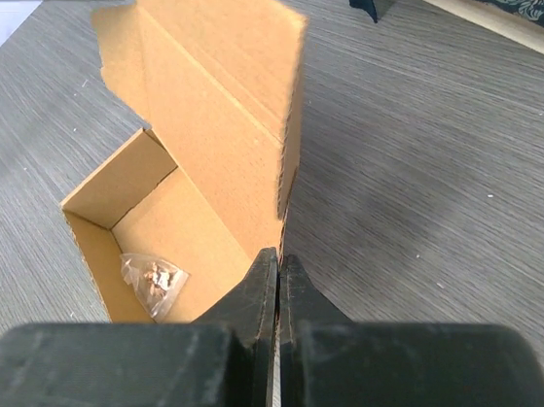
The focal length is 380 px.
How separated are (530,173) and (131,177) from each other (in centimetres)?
28.8

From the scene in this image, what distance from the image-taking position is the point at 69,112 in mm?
442

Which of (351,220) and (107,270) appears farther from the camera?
(107,270)

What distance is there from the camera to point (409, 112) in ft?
0.895

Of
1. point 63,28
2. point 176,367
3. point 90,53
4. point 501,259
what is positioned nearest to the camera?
point 176,367

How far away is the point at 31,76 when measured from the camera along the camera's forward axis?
0.509 metres

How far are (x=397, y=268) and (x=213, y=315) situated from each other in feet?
0.572

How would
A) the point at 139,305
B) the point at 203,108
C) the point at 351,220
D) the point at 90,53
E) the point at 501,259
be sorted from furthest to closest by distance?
the point at 90,53
the point at 139,305
the point at 351,220
the point at 501,259
the point at 203,108

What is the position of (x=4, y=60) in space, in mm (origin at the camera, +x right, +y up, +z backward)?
(-381, 204, -558)

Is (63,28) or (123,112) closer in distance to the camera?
(123,112)

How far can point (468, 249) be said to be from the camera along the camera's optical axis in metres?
0.220

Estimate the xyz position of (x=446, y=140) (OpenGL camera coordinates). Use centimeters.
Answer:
(11.8, 4.3, -25.3)

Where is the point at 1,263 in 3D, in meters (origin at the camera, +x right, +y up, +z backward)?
(-0.267, -0.060, -0.381)

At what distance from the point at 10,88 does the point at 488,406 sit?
24.88 inches

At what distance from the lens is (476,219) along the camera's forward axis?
0.741ft

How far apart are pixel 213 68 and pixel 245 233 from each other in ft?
0.267

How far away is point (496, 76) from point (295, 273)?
232mm

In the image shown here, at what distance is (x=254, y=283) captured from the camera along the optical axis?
4.19 inches

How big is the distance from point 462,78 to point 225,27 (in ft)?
0.658

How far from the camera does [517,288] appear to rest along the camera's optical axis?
0.203m

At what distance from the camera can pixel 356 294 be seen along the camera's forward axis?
0.773ft

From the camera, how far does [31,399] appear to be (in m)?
0.031
